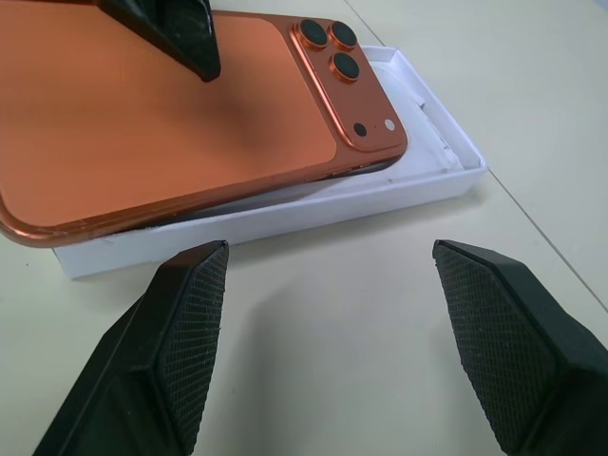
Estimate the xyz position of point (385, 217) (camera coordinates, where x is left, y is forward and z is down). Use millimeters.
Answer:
(-40, 176, -5)

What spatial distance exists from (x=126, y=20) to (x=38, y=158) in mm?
48

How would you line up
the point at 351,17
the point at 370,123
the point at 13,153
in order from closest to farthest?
the point at 13,153
the point at 370,123
the point at 351,17

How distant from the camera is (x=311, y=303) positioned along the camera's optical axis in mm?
137

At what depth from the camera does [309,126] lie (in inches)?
6.12

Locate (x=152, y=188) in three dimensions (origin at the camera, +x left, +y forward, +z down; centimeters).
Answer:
(4.1, 10.5, -1.1)

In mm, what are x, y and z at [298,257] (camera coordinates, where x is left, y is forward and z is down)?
(0, 147, 12)

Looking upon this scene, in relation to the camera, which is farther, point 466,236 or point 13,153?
point 466,236

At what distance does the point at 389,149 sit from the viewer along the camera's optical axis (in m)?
0.18

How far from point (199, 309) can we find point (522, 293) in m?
0.06

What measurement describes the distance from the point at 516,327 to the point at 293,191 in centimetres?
10.1

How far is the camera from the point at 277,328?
0.420 ft

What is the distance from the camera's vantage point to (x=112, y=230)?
0.326 ft

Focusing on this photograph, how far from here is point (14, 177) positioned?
0.290 ft

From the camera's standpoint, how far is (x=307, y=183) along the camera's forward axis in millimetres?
152

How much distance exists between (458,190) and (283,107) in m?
0.10

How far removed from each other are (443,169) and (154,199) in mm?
149

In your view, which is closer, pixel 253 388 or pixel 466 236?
pixel 253 388

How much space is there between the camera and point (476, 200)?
0.666ft

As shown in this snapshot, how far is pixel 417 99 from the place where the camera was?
223mm

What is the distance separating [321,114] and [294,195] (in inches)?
1.55

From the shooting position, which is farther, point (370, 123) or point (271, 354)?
point (370, 123)

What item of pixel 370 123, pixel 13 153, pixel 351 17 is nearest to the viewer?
pixel 13 153
